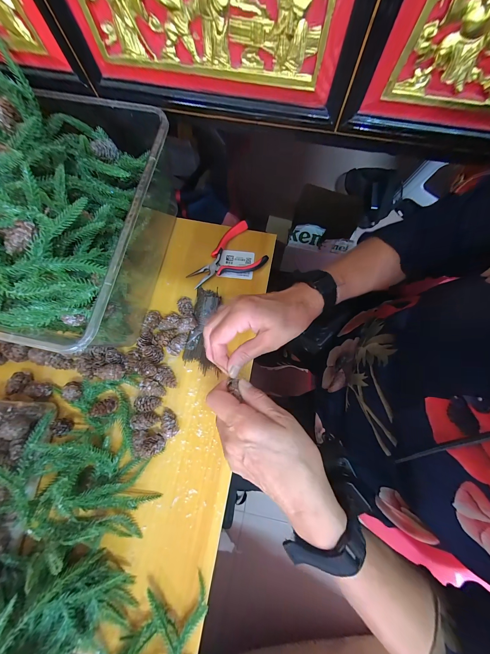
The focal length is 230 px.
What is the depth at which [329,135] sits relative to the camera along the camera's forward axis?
27.1cm

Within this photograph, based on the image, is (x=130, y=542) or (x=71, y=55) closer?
(x=71, y=55)

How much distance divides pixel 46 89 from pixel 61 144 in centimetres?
5.3

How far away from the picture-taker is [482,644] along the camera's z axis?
182 mm

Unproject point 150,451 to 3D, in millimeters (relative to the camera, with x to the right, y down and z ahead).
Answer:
(-122, 161, 300)

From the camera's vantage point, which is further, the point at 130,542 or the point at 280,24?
the point at 130,542

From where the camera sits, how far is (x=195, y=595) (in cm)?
28.6

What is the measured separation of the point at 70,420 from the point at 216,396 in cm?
25.4

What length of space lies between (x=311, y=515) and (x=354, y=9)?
40.1cm

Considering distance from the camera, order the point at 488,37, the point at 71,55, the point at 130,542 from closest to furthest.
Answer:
1. the point at 488,37
2. the point at 71,55
3. the point at 130,542

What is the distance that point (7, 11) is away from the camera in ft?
0.726

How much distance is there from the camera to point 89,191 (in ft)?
0.922

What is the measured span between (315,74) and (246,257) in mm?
220

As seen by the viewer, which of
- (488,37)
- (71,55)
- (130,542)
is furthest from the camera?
(130,542)

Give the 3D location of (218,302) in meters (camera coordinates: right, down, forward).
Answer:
(-0.041, -0.038, 0.355)

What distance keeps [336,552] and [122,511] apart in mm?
271

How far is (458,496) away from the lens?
0.615 ft

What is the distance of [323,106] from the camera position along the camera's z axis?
246 millimetres

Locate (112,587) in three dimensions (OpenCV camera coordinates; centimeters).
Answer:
(-15.9, 31.3, 27.8)

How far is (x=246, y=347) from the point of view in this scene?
0.244 m

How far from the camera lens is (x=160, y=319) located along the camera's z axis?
1.152 ft

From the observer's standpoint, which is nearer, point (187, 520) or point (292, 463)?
point (292, 463)
